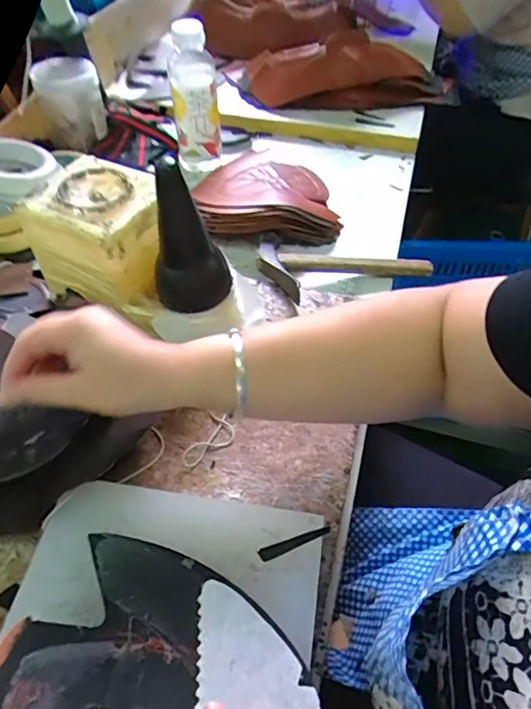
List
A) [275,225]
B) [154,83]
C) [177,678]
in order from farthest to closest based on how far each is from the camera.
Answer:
1. [154,83]
2. [275,225]
3. [177,678]

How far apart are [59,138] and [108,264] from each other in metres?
0.42

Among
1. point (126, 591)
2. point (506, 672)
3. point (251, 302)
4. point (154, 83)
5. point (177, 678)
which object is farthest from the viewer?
point (154, 83)

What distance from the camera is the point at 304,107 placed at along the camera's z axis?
834 millimetres

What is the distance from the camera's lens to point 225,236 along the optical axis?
0.64 meters

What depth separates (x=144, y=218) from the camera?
0.45 m

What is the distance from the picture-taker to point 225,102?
0.91m

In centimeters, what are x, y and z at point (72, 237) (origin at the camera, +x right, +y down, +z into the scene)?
(-16.9, -10.2, 44.3)

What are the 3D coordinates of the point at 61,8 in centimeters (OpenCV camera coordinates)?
(-27.2, -46.1, 67.8)

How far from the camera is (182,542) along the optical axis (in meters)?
0.35

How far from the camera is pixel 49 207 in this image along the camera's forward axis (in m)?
0.45

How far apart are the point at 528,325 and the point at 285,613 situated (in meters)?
0.23

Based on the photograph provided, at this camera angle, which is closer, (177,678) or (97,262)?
(177,678)

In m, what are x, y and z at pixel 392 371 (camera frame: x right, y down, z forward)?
(0.089, 0.012, 0.354)

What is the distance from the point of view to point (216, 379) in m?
0.34

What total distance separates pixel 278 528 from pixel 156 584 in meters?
0.09

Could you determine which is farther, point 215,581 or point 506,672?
point 215,581

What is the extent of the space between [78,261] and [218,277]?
0.13 metres

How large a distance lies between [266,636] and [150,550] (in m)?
0.09

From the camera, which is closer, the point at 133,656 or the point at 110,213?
the point at 133,656

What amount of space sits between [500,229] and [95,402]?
1.40m

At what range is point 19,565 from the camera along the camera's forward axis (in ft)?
1.22

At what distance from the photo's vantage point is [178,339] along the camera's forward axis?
47.7 centimetres
